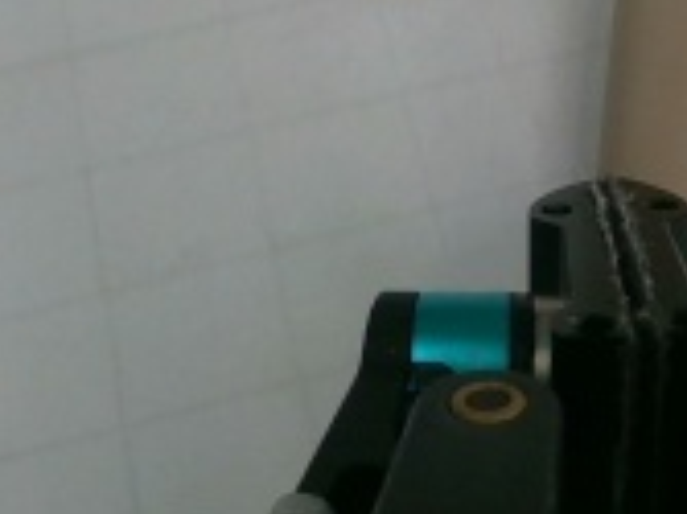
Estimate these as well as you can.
the surface at (652, 63) distance from viewpoint ... 5.1 inches
distance from camera to the surface at (335, 331) ... 5.0 inches
estimated depth of the surface at (158, 343) ... 5.2 inches
the surface at (146, 162) depth value ... 5.5 inches
the surface at (306, 170) depth from viewpoint ... 5.4 inches
the surface at (269, 306) camera depth ... 5.1 inches
real distance the surface at (39, 339) to the surface at (306, 170) ... 1.7 inches
